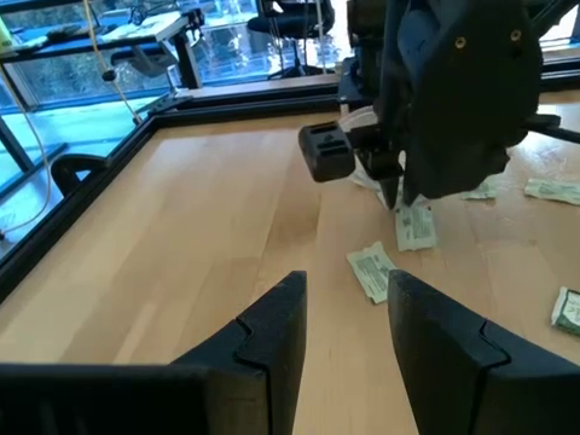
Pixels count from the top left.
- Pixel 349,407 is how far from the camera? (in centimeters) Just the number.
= 24.0
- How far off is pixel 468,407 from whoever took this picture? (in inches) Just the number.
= 2.5
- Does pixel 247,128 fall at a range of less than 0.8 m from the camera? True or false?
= True.
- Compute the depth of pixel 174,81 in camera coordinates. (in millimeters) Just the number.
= 3298
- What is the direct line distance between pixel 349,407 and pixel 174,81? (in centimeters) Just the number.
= 344.9
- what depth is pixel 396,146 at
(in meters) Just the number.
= 0.311
